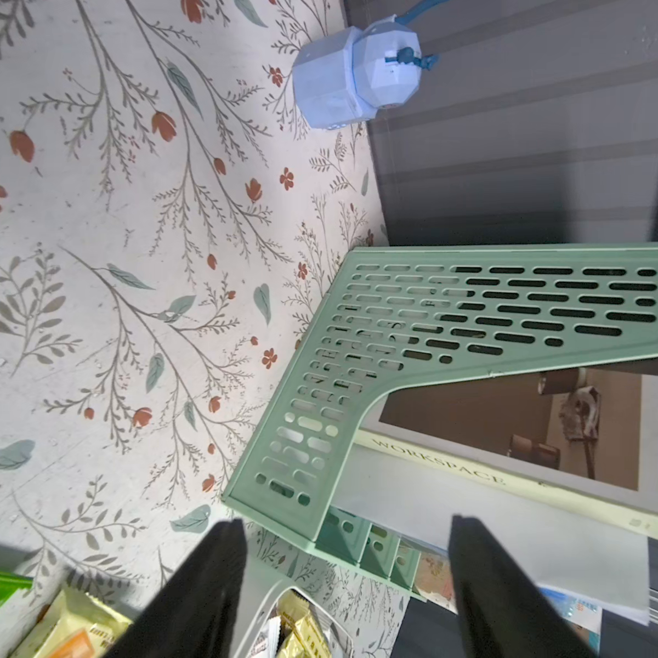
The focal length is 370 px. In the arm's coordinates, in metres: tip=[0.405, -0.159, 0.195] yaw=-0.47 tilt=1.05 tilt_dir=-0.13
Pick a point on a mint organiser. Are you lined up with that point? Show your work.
Mint organiser: pixel (425, 316)
Where the gripper would land if it went straight down: (43, 404)
Offset right in the picture ~ 0.226 m
Offset up in the picture ~ 0.021 m
Picture right, in the arm's axes = (cos(yaw), sin(yaw)) = (cos(-0.47), sin(-0.47)) = (0.892, -0.453)
Picture up, in the arm's axes = (-sin(yaw), cos(yaw)) = (0.453, 0.892)
Move = offset right * picture right + offset up * picture up = 0.226 * (0.892, -0.453) + 0.021 * (0.453, 0.892) = (0.211, -0.084) m
Goal = tip + move = (0.405, -0.159) + (0.211, -0.084) = (0.616, -0.243) m
Distance to move = sqrt(0.211**2 + (-0.084)**2) = 0.227 m
Lined up (within 0.02 m)? 0.227 >= 0.02, so no
